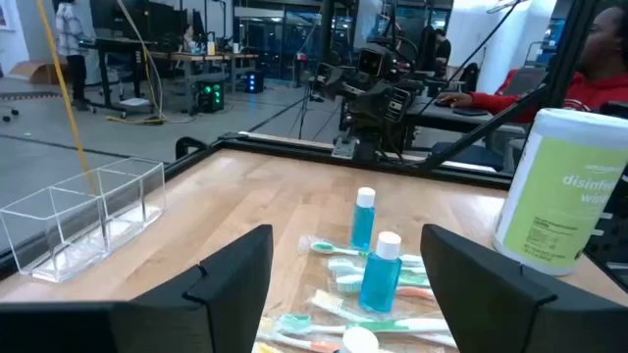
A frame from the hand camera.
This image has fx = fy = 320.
### is the gripper right of the translucent blue plastic bottle at (383, 273)
Return JSON.
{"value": false}

### Checking: how far is the translucent blue plastic bottle at (383, 273) from my camera right now? Measure in cm. Return JSON.
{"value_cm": 31.8}

### What's the end-effector-frame vertical offset between the gripper's line and the translucent blue plastic bottle at (383, 273)? Measure in cm. Return JSON. Positive means up.
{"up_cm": -14.1}

